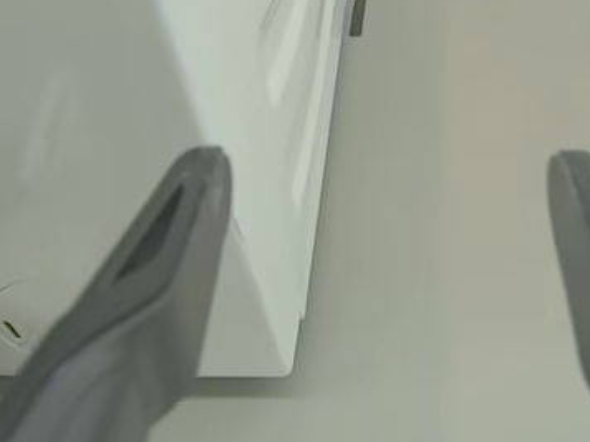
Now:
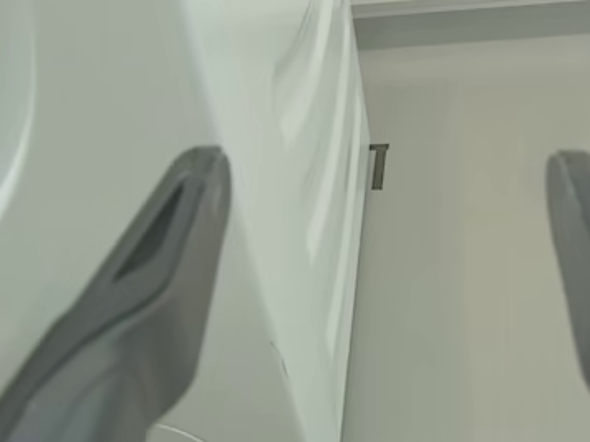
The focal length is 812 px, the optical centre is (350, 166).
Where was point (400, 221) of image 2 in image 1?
[380, 69]
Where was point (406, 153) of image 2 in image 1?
out of view
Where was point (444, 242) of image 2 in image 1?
[426, 95]
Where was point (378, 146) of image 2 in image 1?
out of view
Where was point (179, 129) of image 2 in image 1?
out of view
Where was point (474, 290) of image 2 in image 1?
[456, 147]
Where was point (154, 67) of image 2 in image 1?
out of view
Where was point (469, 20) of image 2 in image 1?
out of view
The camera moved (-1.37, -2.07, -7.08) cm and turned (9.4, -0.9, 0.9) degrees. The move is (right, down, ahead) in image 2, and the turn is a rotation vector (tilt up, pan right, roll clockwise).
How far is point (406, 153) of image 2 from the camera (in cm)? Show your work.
In image 1: out of view, so can't triangulate
Estimated depth: about 97.8 cm
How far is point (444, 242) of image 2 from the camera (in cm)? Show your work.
In image 1: (426, 95)
Lens distortion: small
Corrected for the turn = (426, 95) rotated by (-9.4, 0.9, -0.9) degrees = (439, 227)
Shift in y = 227 - 242 = -15 px
Pixels from centre = 227 - 166 = 61 px
Depth = (focal length * move down - pixels from centre * move ahead) / shift = (812 * (-2.07) - 61 * (-7.08)) / (-15) = (-1680.84 - (-431.88)) / (-15) = -1248.96 / (-15) = 83.3 cm
